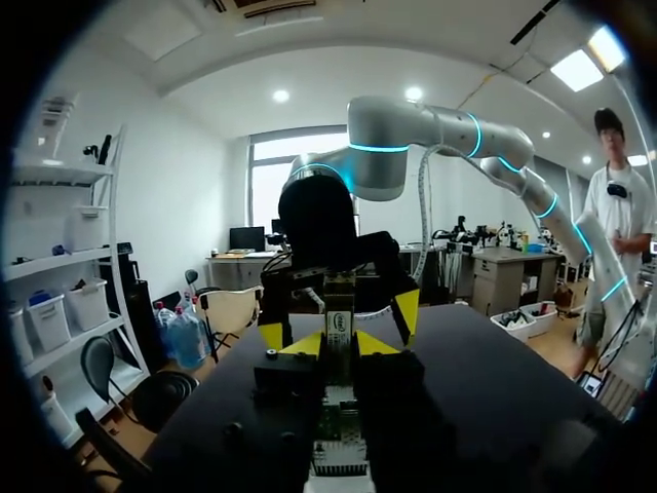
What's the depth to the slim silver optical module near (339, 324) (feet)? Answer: 0.4
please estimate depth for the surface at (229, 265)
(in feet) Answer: 9.4
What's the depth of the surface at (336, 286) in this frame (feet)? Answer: 0.4
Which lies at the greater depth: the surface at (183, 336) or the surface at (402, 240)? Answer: surface at (402, 240)
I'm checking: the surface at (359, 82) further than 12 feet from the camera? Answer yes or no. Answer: No.
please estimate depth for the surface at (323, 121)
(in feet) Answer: 8.9
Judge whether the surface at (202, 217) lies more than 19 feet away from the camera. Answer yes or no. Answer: No.
